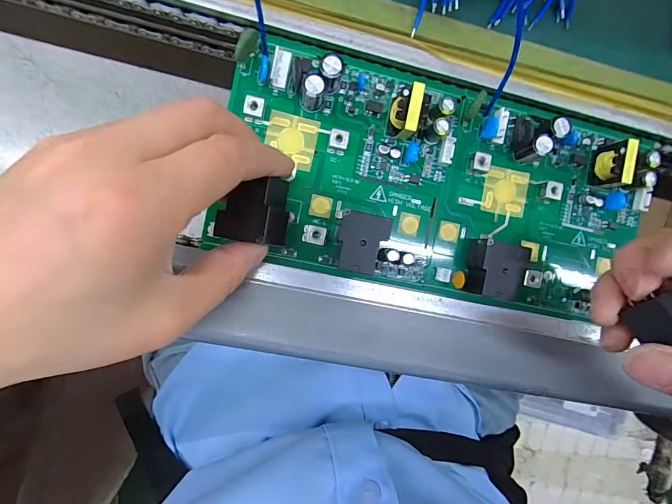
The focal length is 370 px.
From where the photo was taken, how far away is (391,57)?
209mm

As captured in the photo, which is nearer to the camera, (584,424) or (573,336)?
(573,336)

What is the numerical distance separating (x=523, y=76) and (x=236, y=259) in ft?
0.63

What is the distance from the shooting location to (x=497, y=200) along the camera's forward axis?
8.88 inches

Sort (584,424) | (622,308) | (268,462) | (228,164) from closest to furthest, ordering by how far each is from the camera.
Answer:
(228,164) → (622,308) → (268,462) → (584,424)

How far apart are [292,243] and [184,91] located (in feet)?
0.59

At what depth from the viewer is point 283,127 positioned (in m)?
0.21

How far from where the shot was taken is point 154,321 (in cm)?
13.0

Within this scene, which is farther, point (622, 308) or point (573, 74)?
point (573, 74)

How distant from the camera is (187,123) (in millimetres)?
132

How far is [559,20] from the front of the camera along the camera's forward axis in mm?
213

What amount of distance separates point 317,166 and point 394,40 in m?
0.08

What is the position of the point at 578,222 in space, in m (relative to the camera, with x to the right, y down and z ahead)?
(0.151, -0.019, 0.232)

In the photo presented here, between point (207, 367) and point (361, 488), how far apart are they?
0.21 meters

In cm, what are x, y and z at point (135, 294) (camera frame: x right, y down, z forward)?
(-6.3, 1.3, 11.9)

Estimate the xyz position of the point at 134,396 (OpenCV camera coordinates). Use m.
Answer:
(-0.223, 0.160, 0.421)

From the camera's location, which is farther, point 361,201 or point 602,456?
point 602,456

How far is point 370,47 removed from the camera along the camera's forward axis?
8.14 inches

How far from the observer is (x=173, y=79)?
298 mm

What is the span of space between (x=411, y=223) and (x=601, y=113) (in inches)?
5.25

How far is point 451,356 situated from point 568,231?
4.25 inches

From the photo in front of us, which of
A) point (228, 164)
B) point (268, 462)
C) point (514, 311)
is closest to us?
point (228, 164)

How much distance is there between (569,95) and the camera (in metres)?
0.22
